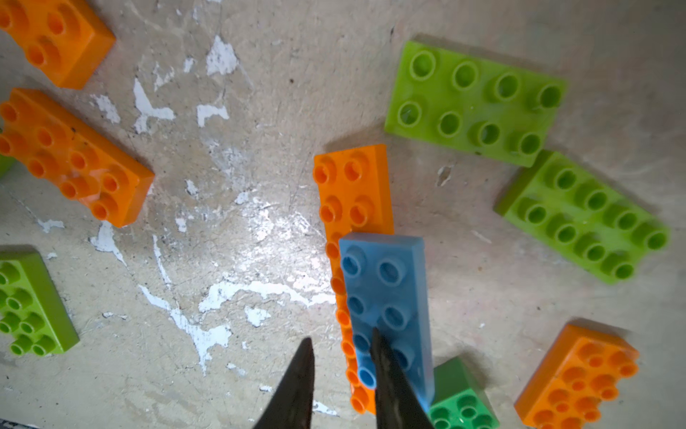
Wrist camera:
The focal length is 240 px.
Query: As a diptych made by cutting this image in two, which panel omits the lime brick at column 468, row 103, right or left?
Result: left
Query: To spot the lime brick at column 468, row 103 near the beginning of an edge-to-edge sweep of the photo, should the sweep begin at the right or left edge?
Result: right
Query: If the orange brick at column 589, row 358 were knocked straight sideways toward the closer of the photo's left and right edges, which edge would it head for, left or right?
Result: right
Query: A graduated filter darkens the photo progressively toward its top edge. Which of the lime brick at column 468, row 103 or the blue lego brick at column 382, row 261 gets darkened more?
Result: the lime brick
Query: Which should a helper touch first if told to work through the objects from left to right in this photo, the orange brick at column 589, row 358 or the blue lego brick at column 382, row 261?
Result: the blue lego brick
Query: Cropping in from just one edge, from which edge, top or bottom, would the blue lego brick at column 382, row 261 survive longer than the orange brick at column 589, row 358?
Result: bottom
